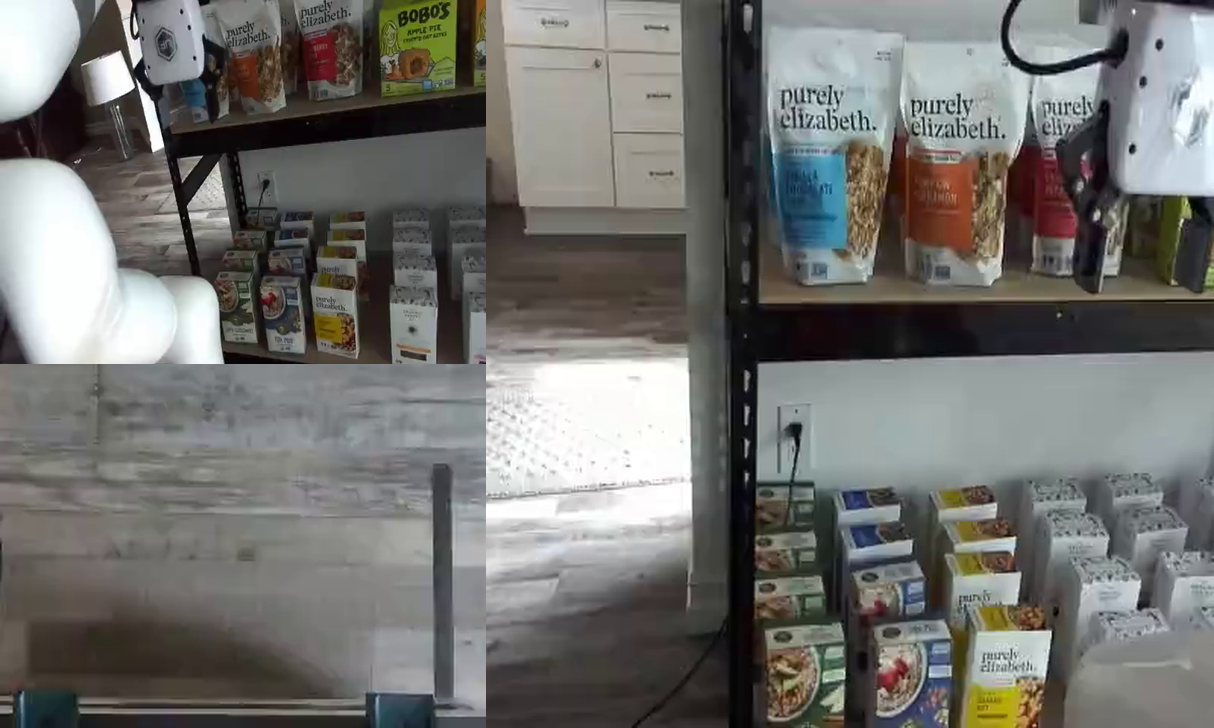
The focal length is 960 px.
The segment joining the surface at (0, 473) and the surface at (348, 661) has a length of 16 inches.
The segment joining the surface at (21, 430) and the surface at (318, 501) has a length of 12 inches.
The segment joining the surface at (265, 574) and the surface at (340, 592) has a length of 3 inches.
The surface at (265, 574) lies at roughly 39 inches from the camera.
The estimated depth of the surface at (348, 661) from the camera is 39 inches.
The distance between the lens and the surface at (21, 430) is 38 inches.
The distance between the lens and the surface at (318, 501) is 39 inches.
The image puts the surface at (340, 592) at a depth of 39 inches.
